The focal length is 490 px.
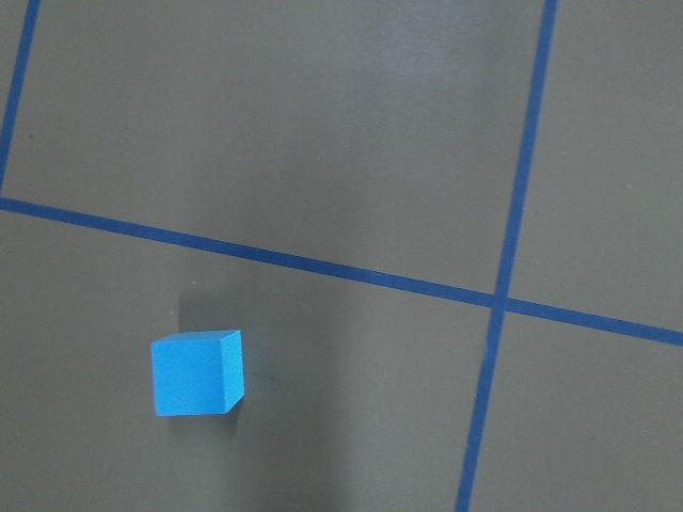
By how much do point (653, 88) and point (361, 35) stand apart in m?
0.222

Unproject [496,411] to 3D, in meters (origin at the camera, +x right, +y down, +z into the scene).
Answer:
(0.116, 0.117, 0.367)

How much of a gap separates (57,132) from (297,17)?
210 millimetres

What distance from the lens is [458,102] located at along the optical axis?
0.373 m

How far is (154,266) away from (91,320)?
0.216 ft

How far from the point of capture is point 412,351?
14.64 inches

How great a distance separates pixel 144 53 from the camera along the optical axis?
388 millimetres

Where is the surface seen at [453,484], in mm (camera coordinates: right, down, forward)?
(83, 173, 368)

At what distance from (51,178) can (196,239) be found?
127mm

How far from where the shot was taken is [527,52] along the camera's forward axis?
371 mm

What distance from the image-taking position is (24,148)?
0.391 metres

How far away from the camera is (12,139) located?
0.392 metres

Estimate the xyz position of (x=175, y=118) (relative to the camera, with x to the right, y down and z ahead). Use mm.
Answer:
(-130, -106, 385)

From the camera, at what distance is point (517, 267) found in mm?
368

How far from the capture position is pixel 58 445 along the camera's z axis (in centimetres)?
38.5

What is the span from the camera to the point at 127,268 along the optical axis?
1.263 ft

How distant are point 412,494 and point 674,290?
24.7 centimetres

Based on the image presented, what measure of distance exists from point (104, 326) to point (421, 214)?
0.261 meters
